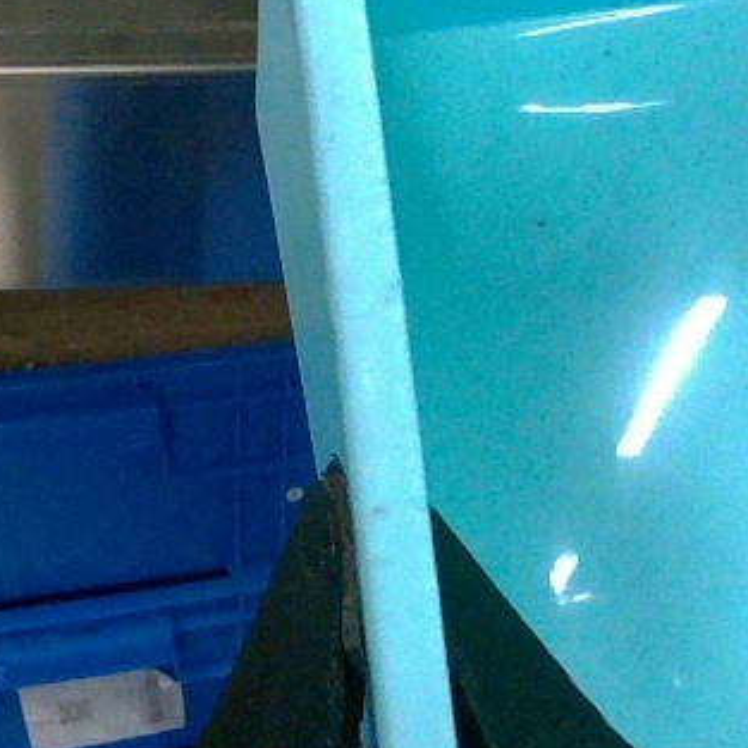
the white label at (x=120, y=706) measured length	8.7 cm
